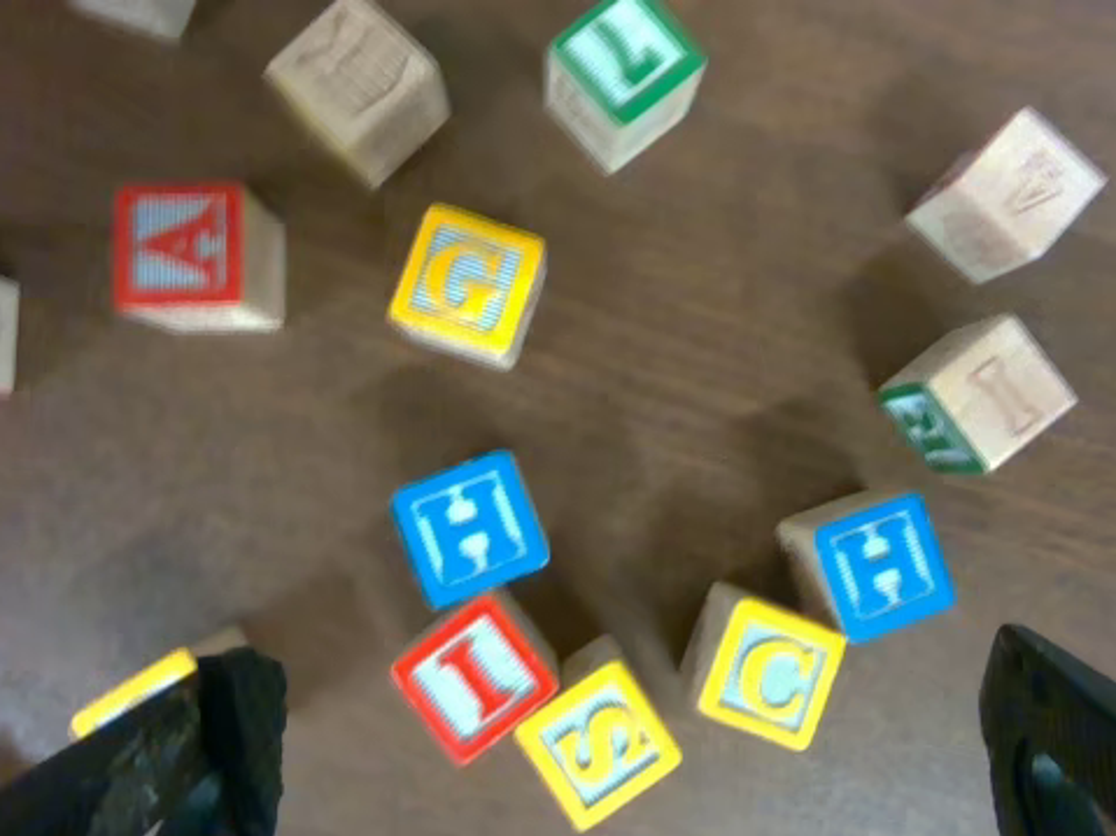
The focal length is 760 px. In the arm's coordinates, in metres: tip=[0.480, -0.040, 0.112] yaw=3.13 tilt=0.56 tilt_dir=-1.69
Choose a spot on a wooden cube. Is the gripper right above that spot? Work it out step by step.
Wooden cube: pixel (1019, 187)
Spot straight below the gripper: (574, 580)
Offset right in the picture ≈ 0.117 m
Offset up in the picture ≈ 0.107 m
Picture right, in the arm's axes = (cos(yaw), sin(yaw)) = (cos(3.13), sin(3.13)) = (-1.000, 0.012)
Picture up, in the arm's axes = (-sin(yaw), cos(yaw)) = (-0.012, -1.000)
Move = offset right * picture right + offset up * picture up = 0.117 * (-1.000, 0.012) + 0.107 * (-0.012, -1.000) = (-0.118, -0.106) m
Goal = tip + move = (0.480, -0.040) + (-0.118, -0.106) = (0.362, -0.146) m
Distance to move = sqrt((-0.118)^2 + (-0.106)^2) = 0.159 m
Lined up (within 0.02 m)? 0.159 >= 0.02, so no
